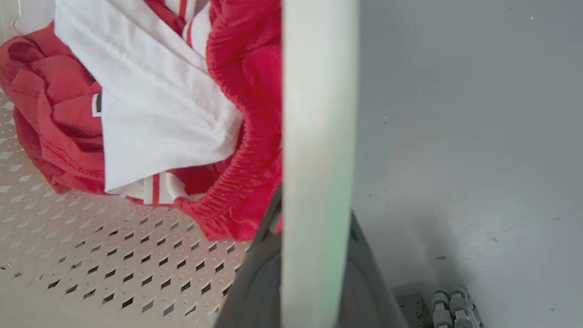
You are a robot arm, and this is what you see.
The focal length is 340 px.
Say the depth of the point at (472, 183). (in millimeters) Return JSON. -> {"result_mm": 438}
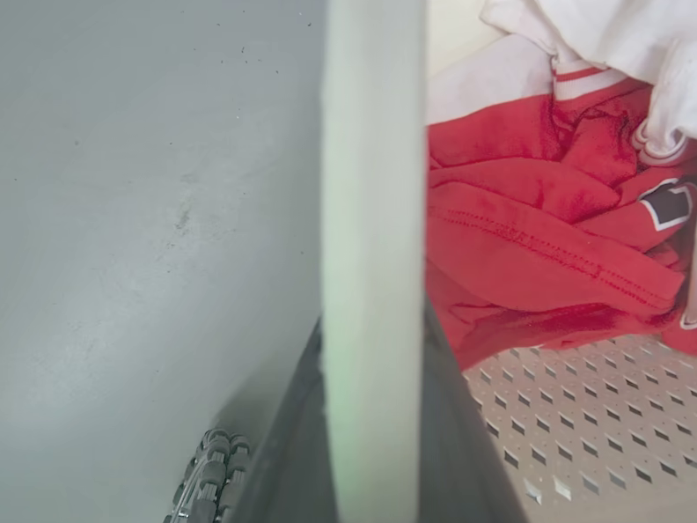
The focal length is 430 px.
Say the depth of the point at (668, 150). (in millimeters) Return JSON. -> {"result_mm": 179}
